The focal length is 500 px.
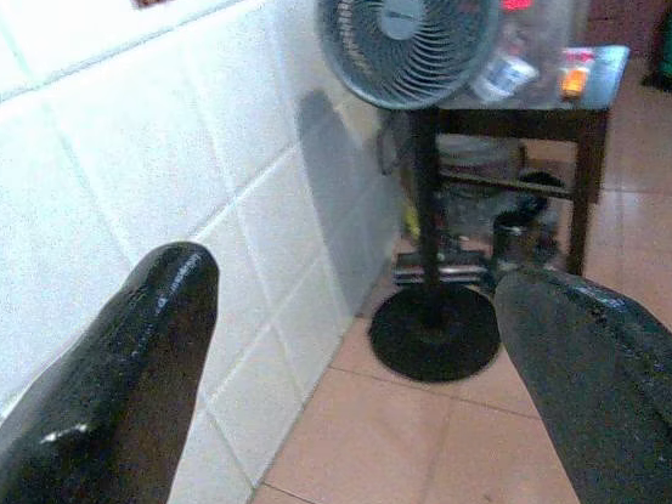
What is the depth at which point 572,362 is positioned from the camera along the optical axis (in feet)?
0.262

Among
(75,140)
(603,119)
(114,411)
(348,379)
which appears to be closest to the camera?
(114,411)

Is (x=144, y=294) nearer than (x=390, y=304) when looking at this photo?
Yes

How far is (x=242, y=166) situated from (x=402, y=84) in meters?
0.255

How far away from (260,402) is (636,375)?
33.50 inches

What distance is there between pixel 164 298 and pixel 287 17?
0.774 meters

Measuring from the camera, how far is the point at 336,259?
1.012m

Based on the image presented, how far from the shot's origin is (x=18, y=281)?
0.460 metres

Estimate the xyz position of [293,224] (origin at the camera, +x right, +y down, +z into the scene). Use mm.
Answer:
(-74, -49, 859)

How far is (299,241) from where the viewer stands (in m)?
0.883

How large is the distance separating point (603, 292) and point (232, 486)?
0.869m

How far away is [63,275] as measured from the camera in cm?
49.9

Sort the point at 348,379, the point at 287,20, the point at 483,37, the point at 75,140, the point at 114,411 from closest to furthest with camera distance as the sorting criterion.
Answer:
1. the point at 114,411
2. the point at 75,140
3. the point at 483,37
4. the point at 287,20
5. the point at 348,379

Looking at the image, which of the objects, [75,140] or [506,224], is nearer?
[75,140]

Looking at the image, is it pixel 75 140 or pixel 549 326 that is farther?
pixel 75 140

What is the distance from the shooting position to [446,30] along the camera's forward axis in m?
0.615

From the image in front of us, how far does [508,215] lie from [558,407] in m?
1.031

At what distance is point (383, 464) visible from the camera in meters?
0.878

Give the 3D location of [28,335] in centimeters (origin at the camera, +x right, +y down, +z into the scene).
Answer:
(-29.6, 8.1, 47.5)

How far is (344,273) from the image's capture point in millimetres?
1056

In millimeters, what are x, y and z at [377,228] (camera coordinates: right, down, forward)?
(98, -55, 1169)

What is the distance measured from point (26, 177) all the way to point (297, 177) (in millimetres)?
456

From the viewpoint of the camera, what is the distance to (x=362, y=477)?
868mm
